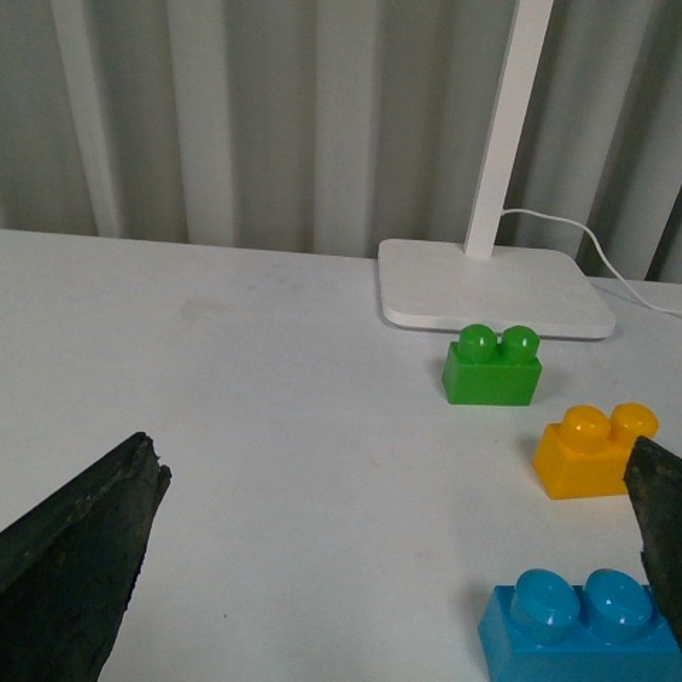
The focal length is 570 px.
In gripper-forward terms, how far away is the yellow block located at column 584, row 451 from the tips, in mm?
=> The yellow block located at column 584, row 451: 183 mm.
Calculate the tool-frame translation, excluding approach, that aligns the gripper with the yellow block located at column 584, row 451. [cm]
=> It's 14.0 cm to the right and 15.5 cm down.
